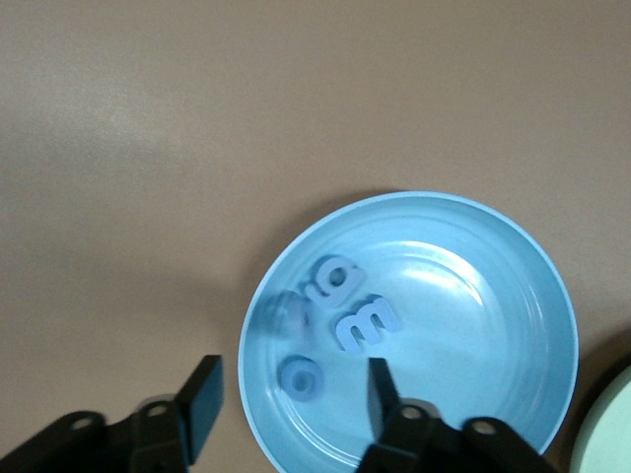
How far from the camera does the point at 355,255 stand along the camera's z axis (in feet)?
0.742

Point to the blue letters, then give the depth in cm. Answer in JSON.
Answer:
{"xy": [340, 321], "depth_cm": 22.3}

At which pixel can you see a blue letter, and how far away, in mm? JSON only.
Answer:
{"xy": [289, 313], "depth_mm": 224}

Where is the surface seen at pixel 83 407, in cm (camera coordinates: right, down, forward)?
(-14.5, 10.3, 23.3)

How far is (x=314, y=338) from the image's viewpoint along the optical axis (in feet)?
0.756

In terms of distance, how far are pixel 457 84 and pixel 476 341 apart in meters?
0.158

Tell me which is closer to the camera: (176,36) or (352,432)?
(176,36)

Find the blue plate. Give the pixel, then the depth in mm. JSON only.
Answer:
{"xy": [513, 256], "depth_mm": 222}

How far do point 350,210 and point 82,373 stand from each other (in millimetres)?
191

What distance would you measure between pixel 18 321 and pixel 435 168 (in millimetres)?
267

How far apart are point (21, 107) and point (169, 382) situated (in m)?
0.182

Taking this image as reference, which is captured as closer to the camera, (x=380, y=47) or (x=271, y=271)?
(x=271, y=271)

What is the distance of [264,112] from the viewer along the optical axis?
223 mm

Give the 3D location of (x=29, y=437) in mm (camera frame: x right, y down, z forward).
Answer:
(-177, 120, 233)

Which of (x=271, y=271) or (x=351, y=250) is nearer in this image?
(x=271, y=271)

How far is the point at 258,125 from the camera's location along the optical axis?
224mm

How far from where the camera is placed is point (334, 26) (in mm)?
221

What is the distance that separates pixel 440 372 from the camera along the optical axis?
238 mm

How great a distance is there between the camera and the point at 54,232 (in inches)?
8.78

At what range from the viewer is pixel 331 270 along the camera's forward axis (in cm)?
22.3
